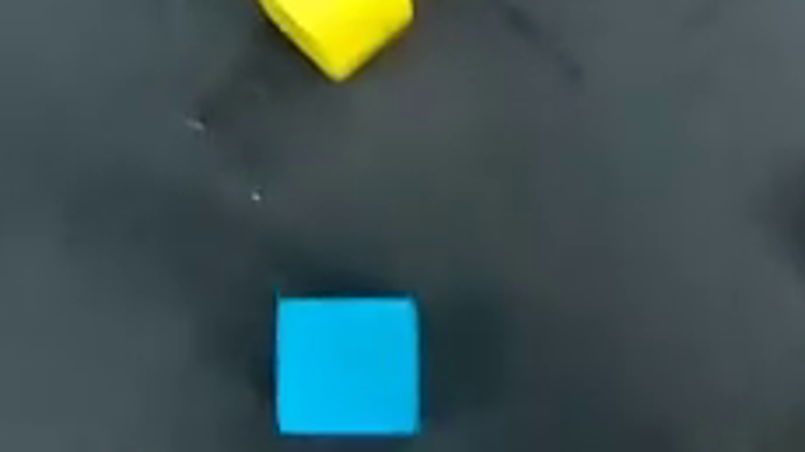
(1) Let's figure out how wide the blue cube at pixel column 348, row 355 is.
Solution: approximately 30 mm
